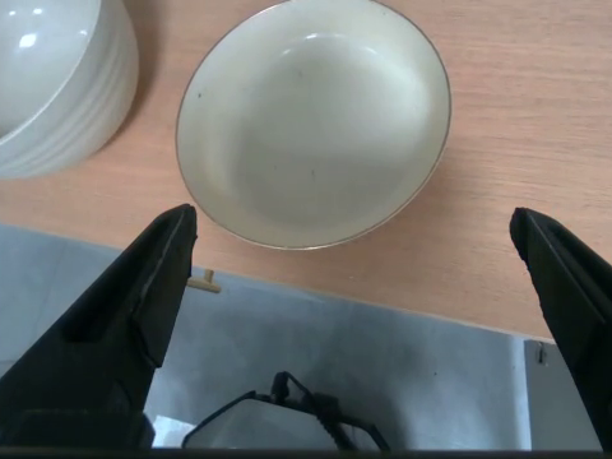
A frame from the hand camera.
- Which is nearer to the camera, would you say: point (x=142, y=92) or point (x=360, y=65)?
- point (x=360, y=65)
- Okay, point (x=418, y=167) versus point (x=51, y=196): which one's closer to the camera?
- point (x=418, y=167)
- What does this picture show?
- A view from above of a pale, shallow dish with a thin dark rim on a wooden surface, with part of a white bowl at the upper left and dark gripper fingers on both sides.
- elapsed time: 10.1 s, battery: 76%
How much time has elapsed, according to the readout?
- 10.1 s
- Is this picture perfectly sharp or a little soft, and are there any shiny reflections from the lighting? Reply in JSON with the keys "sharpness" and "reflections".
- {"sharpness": "a little soft", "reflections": true}
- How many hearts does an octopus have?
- Three hearts
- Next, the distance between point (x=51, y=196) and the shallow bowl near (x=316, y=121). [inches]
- approximately 7.0 inches
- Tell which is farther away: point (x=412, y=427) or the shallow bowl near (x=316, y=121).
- point (x=412, y=427)
